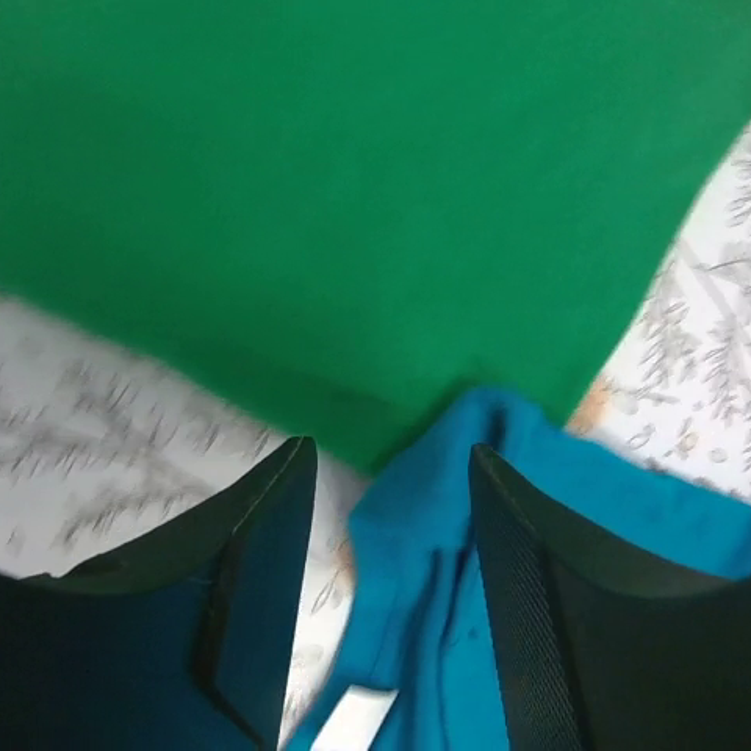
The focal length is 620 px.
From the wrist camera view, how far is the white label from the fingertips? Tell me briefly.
Looks like 11.4 cm.

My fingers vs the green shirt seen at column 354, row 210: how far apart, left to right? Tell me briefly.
Maybe 0.9 cm to the left.

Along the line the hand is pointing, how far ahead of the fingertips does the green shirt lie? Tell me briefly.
5.9 cm in the pointing direction.

